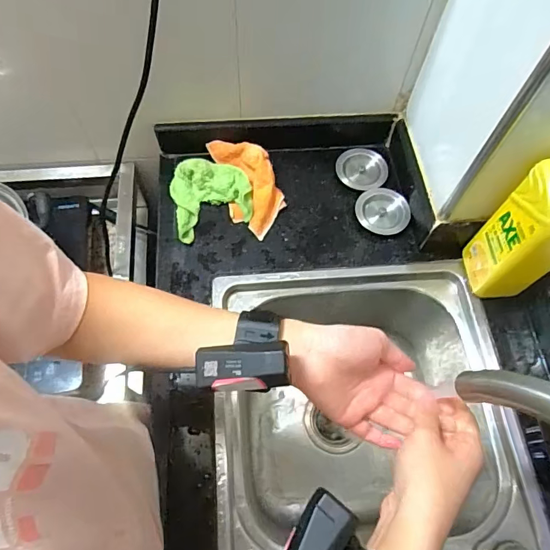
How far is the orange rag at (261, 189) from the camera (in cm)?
68.9
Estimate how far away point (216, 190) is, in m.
0.668
